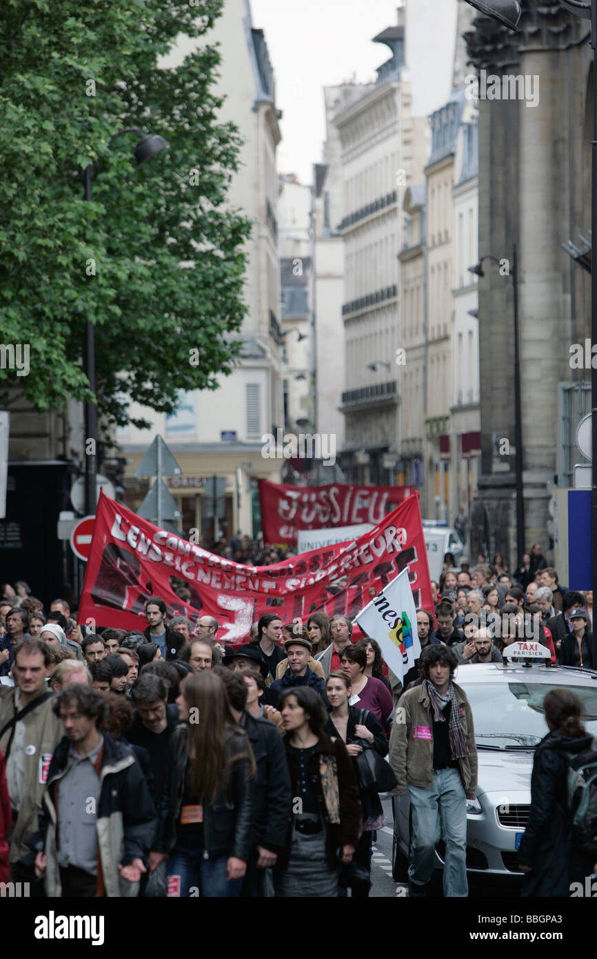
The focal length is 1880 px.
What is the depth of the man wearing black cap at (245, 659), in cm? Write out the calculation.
Edge pixels: (223, 659), (268, 673)
Actual size: about 28.3 cm
Size in pixels = sqrt((268 - 223)^2 + (673 - 659)^2) = 47 px
Distance from the camera = focal length * actual size / size in pixels = 1880 * 28.3 / 47 = 1132.0 cm
